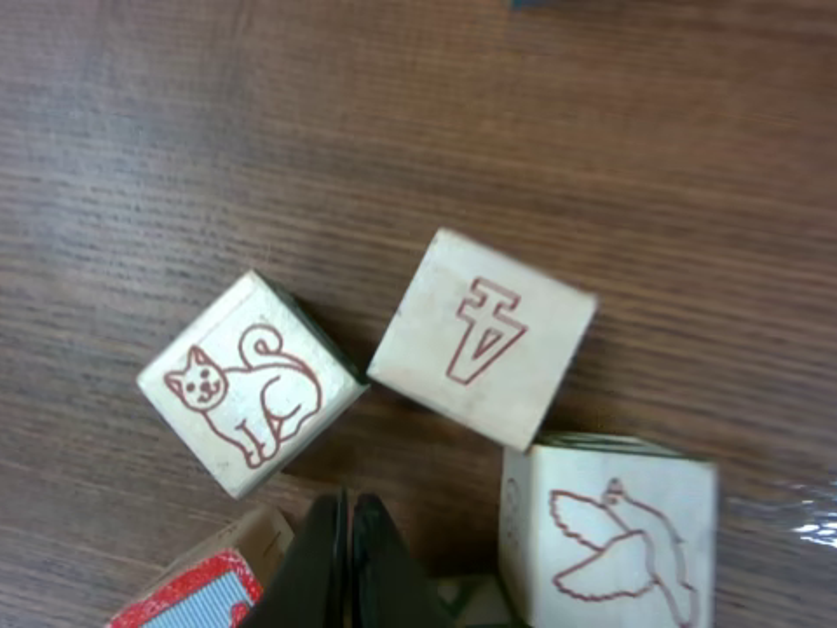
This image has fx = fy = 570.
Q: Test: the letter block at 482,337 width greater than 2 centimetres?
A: yes
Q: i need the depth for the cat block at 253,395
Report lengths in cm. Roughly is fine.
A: From the lens, the cat block at 253,395 is about 10 centimetres away.
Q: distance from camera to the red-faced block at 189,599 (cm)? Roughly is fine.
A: The range from the camera to the red-faced block at 189,599 is 10 centimetres.
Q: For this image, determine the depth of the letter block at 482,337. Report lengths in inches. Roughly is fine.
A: The distance from the camera to the letter block at 482,337 is 4 inches.
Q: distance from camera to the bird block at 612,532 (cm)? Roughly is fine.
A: The range from the camera to the bird block at 612,532 is 9 centimetres.
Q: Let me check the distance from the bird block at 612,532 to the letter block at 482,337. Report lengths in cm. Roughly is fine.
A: The bird block at 612,532 and the letter block at 482,337 are 4 centimetres apart.
